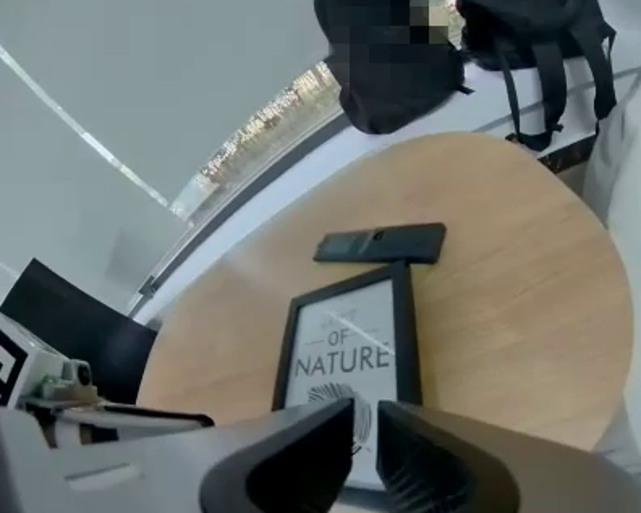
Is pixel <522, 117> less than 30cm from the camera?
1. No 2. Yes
1. No
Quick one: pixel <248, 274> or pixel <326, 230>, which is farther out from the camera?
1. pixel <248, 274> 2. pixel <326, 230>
1. pixel <248, 274>
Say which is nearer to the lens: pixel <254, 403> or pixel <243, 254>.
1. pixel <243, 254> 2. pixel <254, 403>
2. pixel <254, 403>
